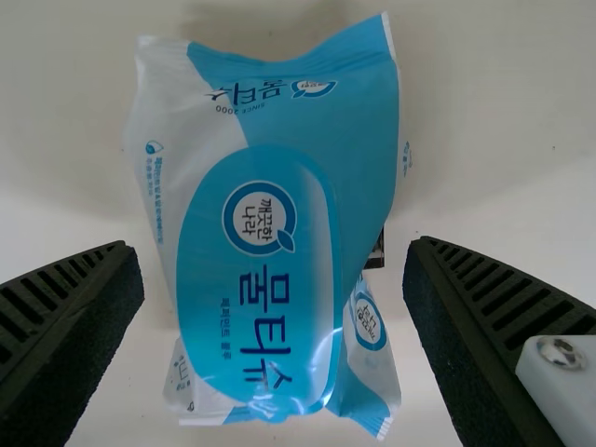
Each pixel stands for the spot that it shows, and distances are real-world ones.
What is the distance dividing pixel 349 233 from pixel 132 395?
160mm

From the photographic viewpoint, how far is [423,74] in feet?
0.45

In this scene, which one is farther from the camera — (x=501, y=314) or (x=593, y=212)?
(x=593, y=212)

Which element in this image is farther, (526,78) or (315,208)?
(526,78)

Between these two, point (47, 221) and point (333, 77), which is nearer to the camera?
point (333, 77)

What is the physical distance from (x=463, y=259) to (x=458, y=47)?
84 mm

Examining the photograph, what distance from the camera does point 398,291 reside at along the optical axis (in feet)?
0.55

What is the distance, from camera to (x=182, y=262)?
3.81 inches

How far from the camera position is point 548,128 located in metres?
0.14

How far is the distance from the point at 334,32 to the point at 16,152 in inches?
5.40

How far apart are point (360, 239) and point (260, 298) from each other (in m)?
0.03

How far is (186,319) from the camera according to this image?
0.10 m

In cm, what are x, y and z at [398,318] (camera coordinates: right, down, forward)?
(4.7, 4.7, 17.1)

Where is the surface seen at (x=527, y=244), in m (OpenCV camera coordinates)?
(0.102, 0.012, 0.160)

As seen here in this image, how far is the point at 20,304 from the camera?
8.3cm

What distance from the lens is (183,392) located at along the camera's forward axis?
0.12 meters

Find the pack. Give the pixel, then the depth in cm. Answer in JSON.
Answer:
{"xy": [256, 326], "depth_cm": 9.6}

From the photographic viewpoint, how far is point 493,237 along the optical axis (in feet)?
0.52
